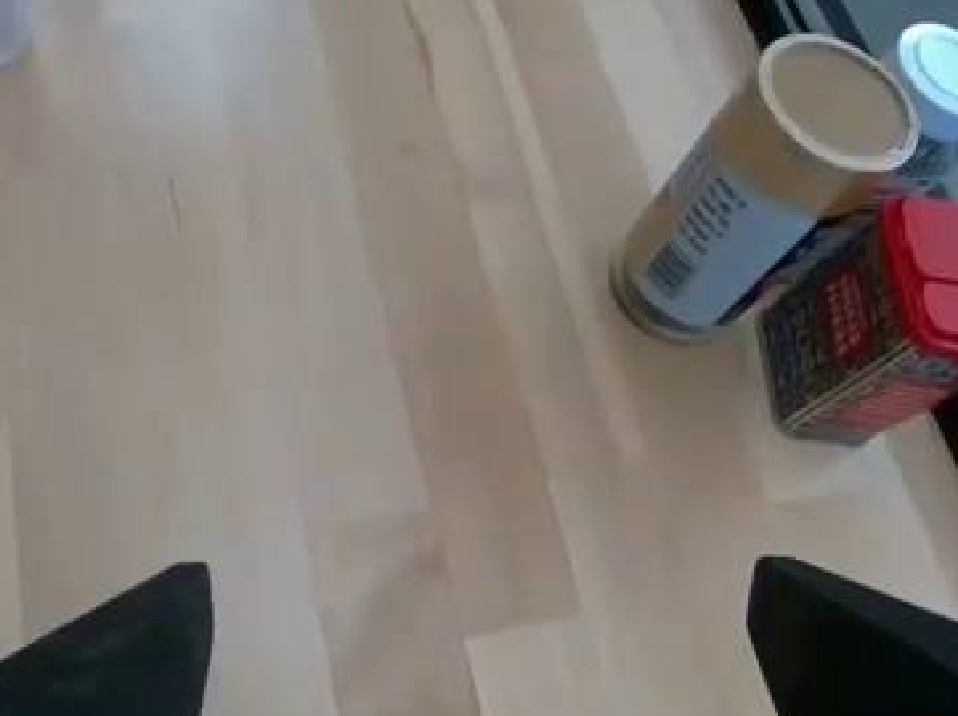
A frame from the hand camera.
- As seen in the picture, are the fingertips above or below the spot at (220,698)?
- Above.
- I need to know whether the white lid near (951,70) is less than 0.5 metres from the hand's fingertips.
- Yes.
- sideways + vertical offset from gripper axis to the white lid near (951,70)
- Right 0.190 metres, then up 0.080 metres.
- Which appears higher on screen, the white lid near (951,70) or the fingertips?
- The white lid near (951,70).
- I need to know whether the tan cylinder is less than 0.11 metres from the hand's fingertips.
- No.
